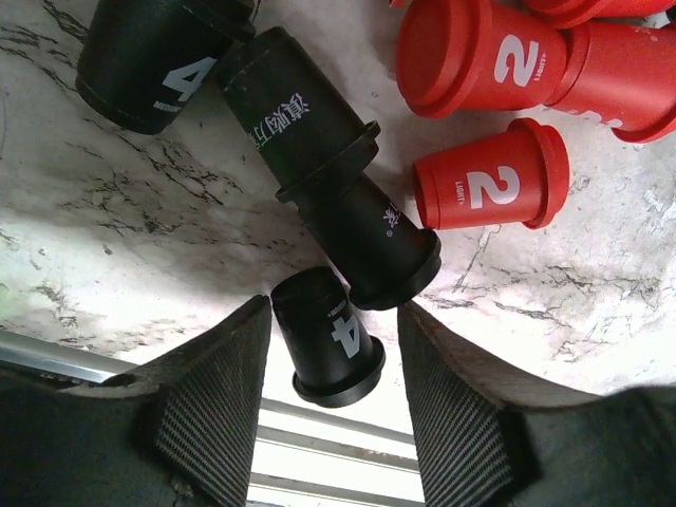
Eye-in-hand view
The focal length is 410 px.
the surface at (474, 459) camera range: 6.9 centimeters
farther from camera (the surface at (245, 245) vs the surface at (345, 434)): the surface at (345, 434)
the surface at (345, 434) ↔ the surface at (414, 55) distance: 16.6 centimeters
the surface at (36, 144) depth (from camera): 12.2 centimeters
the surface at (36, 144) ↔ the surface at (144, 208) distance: 3.4 centimeters
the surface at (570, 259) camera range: 17.9 centimeters
